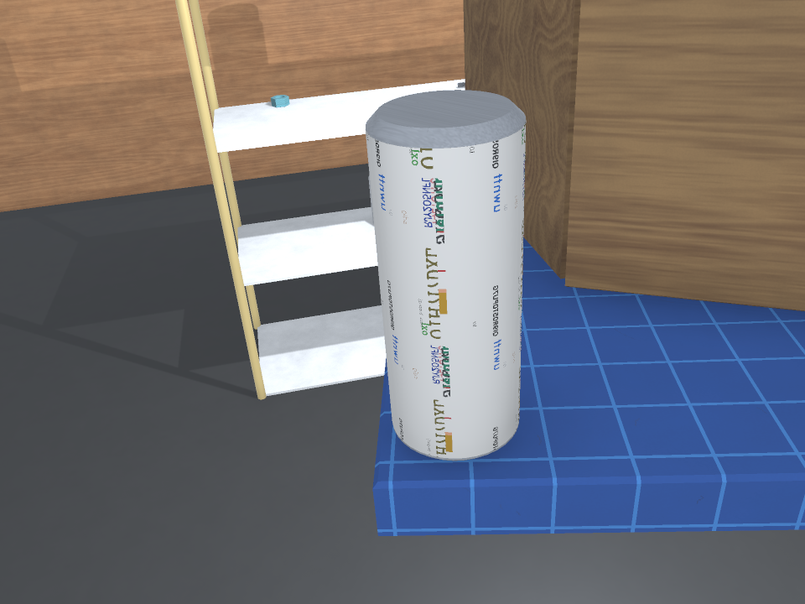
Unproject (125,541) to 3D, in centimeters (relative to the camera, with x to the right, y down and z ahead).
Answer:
(-46.5, 40.1, 120.6)

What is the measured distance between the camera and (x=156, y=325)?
1.815 metres

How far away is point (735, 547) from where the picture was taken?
1116 millimetres

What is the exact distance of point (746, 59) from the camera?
0.310 metres

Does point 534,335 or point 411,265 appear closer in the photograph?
point 411,265

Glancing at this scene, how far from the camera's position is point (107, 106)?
247.3 centimetres

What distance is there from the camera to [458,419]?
0.269 meters

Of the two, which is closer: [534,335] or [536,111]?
[534,335]

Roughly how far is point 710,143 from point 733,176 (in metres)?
0.020

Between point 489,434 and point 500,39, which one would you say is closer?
point 489,434

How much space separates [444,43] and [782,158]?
2.438 m

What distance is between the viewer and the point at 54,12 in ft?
7.556

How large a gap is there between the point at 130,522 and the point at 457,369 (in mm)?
1157

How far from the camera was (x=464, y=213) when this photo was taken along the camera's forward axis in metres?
0.227

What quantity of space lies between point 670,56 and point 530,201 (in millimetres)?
131

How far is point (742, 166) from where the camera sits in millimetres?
333

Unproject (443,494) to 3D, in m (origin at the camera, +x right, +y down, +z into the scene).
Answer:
(0.016, 0.074, 0.277)
